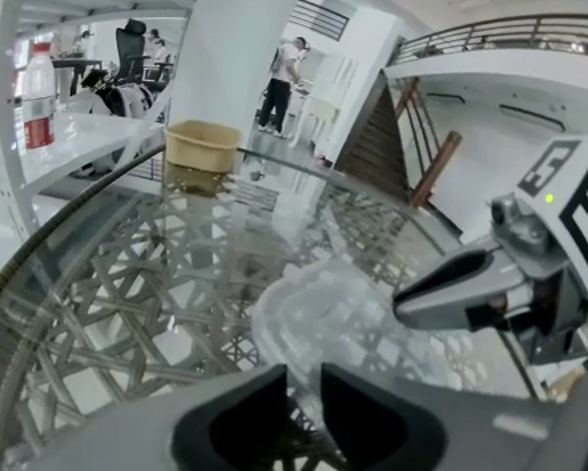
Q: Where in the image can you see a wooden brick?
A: I can't tell, because I don't see any wooden brick.
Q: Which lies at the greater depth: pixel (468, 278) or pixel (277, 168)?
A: pixel (277, 168)
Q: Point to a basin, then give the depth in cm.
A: (200, 143), 26.4 cm
